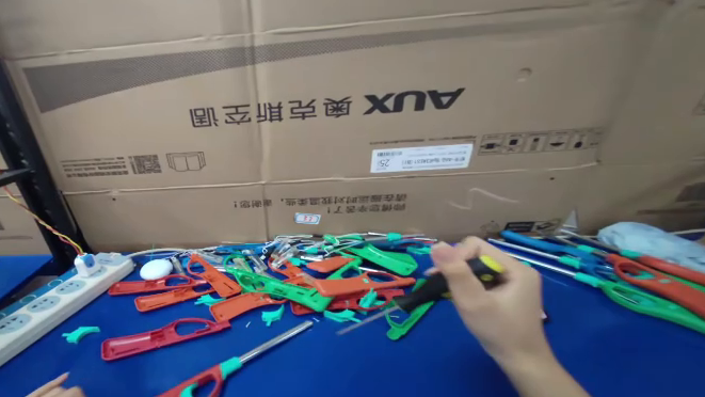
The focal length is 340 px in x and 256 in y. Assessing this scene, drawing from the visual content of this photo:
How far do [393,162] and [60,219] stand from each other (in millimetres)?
594

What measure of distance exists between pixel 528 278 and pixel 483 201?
0.398 meters

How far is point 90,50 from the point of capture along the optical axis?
15.44 inches

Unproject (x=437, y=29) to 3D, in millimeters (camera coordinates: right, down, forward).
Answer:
(93, -276, 497)

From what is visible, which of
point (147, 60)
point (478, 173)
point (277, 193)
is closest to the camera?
point (147, 60)

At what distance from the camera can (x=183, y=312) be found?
410 mm

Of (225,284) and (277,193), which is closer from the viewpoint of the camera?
(225,284)

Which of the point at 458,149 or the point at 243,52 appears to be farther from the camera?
the point at 458,149

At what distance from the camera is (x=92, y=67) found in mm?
405

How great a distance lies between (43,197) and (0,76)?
0.827 feet

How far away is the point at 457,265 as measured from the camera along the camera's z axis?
0.853ft

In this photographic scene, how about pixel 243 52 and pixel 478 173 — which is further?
pixel 478 173

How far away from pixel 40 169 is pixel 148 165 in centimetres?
19.1

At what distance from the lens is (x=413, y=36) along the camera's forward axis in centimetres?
49.4

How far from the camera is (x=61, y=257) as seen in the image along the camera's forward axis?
0.507m

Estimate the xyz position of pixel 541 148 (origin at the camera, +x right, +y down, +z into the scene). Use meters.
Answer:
(0.261, -0.096, 0.636)

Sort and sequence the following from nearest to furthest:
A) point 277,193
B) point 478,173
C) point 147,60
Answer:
point 147,60 < point 277,193 < point 478,173

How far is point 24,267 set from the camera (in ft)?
1.567

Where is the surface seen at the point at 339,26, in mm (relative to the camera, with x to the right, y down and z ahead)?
(-22, -286, 464)

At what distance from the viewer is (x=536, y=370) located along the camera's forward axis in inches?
10.55

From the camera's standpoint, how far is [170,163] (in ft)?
1.622

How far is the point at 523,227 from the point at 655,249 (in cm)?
15.4

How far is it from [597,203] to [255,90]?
621mm
